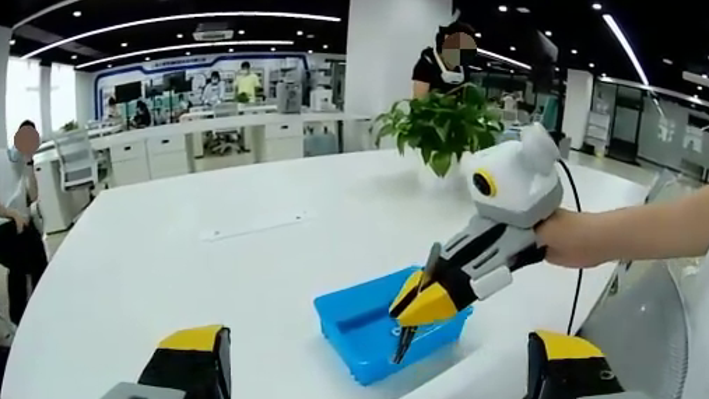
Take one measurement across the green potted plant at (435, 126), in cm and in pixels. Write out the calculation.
Real size ≈ 21.6 cm
Opposite edges: (418, 99), (458, 162)
Apparent size = √((458 - 418)² + (162 - 99)²) = 75 px
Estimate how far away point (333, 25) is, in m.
4.988
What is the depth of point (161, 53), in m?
4.143
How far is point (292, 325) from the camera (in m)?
0.359
